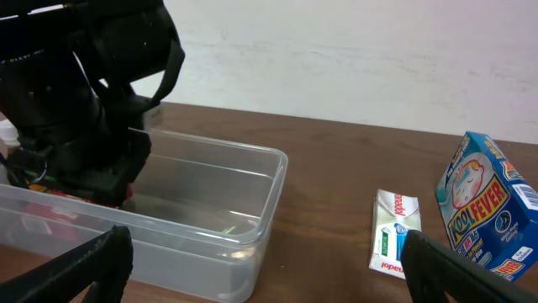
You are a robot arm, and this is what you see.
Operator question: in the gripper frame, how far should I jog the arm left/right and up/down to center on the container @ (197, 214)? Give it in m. 0.089 to the left; 0.144 down
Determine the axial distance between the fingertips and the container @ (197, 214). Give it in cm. 20.6
